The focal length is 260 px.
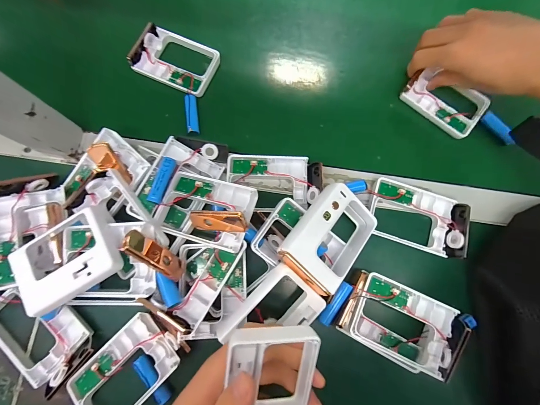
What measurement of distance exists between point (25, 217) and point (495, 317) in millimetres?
498

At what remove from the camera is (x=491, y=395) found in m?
0.282

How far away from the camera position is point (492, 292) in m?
0.278

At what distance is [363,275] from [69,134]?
355 mm

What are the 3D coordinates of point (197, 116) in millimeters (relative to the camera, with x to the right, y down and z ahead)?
(-91, -108, 329)

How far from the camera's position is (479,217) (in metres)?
0.321

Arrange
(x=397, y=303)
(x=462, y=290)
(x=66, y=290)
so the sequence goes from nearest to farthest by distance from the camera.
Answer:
(x=66, y=290), (x=397, y=303), (x=462, y=290)

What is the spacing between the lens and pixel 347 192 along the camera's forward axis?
0.889 ft

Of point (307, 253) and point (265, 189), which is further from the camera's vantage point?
point (265, 189)

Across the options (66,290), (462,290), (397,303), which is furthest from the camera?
(462,290)

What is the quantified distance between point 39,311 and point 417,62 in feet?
1.531

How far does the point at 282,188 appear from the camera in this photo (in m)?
0.318

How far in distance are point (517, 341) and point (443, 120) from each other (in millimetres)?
250

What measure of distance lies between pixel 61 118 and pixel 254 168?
0.212m

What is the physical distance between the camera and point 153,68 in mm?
342

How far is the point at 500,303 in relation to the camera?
0.271 metres

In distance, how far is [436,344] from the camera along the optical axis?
269 millimetres

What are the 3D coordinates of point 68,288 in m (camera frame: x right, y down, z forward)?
(-0.175, 0.075, 0.230)

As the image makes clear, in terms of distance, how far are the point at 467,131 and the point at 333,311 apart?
0.901 feet

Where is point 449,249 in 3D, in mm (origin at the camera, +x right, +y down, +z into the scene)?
(209, 54, 310)

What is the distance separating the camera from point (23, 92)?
23.6 cm

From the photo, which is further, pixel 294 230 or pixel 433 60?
pixel 433 60
